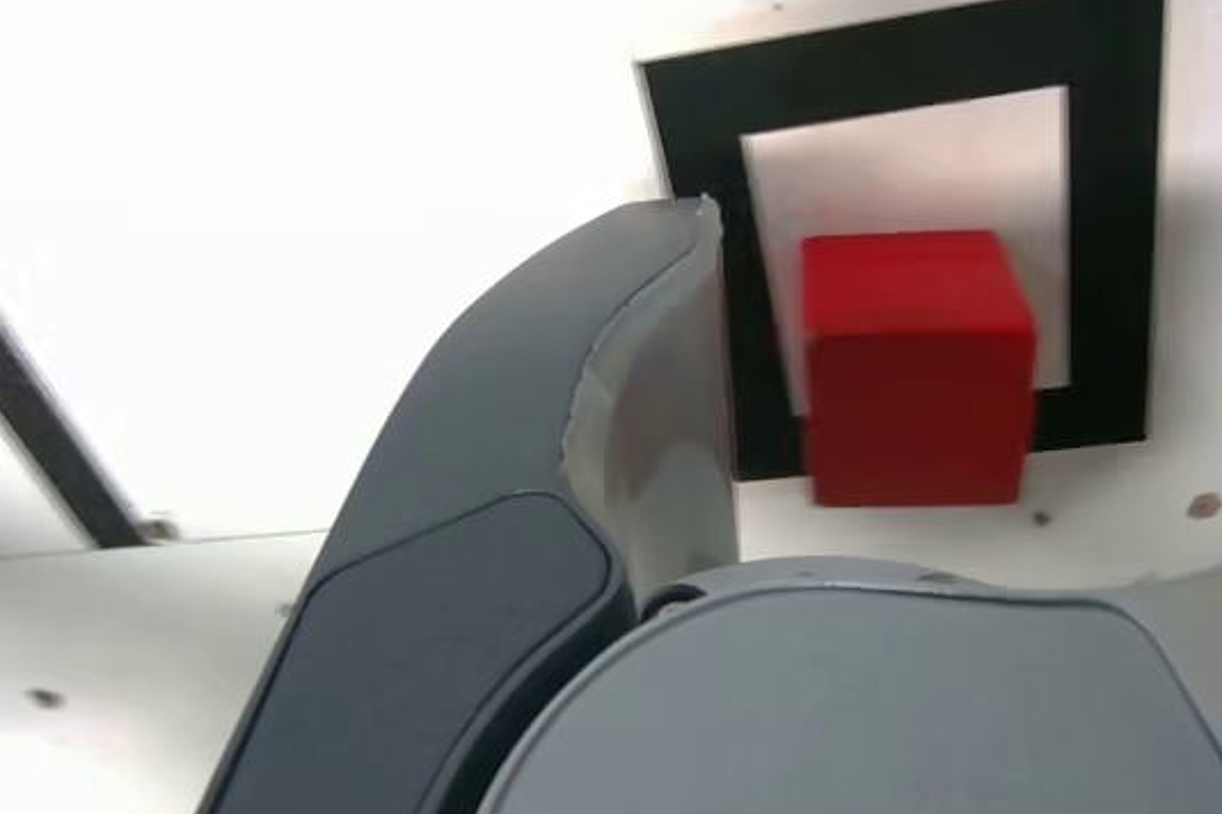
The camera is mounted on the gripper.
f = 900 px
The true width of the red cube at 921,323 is 3.8 cm.
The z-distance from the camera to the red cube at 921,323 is 15.5 cm.
